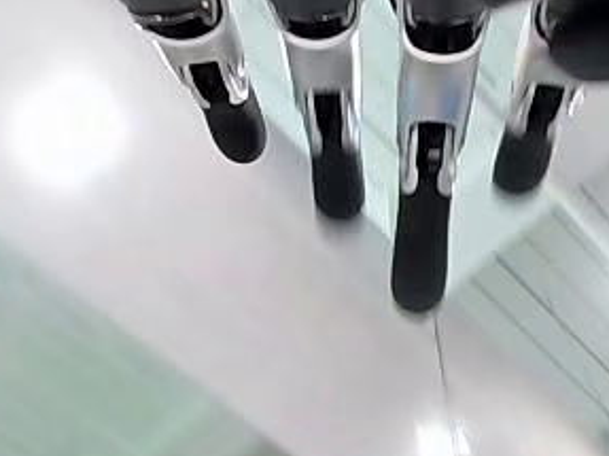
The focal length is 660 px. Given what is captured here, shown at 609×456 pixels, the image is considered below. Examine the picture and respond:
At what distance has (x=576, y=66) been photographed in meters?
0.068

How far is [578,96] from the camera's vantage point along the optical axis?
0.533 feet

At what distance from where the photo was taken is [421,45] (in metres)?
0.124

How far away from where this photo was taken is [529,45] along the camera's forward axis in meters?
0.144

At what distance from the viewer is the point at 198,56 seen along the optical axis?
141mm

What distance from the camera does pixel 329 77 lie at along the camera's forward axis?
6.30 inches

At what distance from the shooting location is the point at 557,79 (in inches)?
5.67
